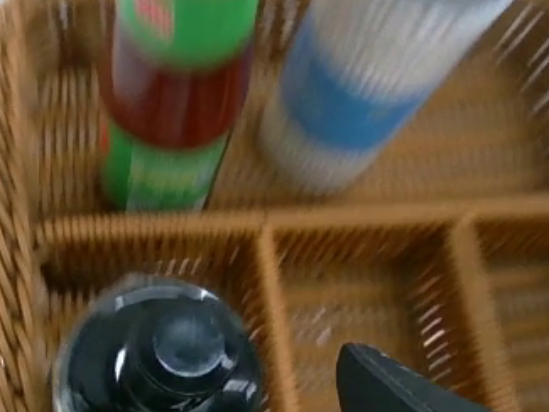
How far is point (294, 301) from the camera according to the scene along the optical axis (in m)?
0.31

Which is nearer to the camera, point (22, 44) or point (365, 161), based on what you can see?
point (22, 44)

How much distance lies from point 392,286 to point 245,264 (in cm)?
8.6

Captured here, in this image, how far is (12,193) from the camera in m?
0.24

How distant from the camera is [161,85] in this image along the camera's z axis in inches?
8.08

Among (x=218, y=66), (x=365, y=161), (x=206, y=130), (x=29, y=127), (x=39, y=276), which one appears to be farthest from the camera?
(x=365, y=161)

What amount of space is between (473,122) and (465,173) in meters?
0.03

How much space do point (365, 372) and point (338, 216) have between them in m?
0.15

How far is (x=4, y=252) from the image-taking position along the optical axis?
9.18 inches

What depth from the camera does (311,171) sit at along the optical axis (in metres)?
0.32

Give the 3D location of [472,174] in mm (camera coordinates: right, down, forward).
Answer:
(100, -15, 361)

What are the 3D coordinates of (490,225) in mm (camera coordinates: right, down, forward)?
(93, 9, 303)

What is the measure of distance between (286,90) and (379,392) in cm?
19.0

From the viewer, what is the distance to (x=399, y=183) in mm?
349

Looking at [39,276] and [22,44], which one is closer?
[39,276]

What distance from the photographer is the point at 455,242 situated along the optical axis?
0.932ft

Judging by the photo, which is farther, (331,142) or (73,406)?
(331,142)

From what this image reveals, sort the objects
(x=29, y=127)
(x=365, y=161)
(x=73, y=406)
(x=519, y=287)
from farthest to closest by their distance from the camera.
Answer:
(x=519, y=287) > (x=365, y=161) > (x=29, y=127) > (x=73, y=406)

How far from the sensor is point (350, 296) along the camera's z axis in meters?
0.32

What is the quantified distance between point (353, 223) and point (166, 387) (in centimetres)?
14.4

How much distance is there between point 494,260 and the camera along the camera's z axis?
34.3 cm

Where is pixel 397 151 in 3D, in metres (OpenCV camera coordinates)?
(0.062, -0.027, 0.356)

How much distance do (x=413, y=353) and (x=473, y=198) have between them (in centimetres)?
9.2
